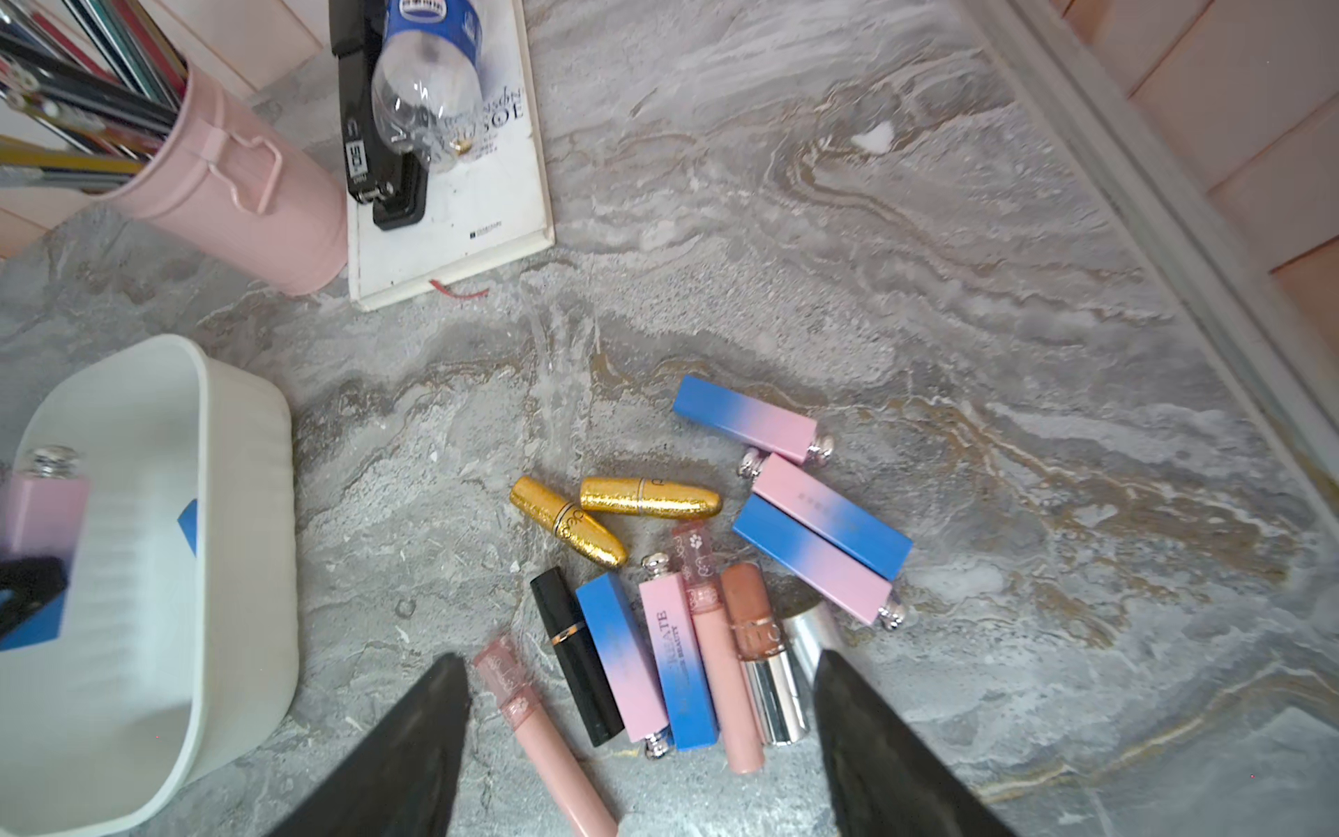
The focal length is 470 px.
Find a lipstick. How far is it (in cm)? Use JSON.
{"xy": [574, 527], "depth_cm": 25.0}
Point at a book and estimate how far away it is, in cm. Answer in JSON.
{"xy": [485, 222], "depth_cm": 30.8}
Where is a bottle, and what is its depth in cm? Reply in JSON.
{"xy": [425, 77], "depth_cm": 27.6}
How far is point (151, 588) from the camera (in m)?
0.34
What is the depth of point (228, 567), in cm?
25.7
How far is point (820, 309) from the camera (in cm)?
25.7
